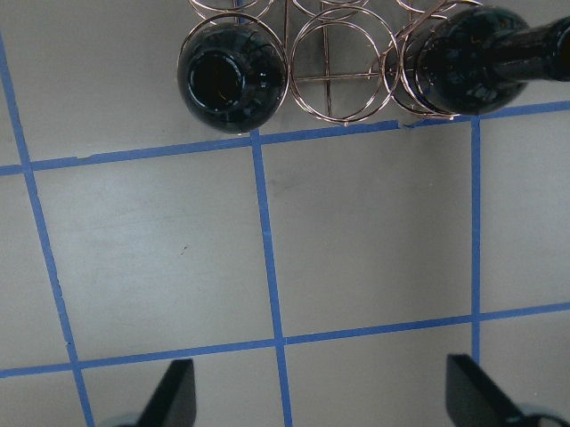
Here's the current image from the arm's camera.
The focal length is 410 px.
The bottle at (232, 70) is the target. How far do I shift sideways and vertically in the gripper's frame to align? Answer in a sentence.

The gripper should go 1.4 inches to the left and 4.7 inches up.

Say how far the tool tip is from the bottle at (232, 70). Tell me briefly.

5.1 inches.

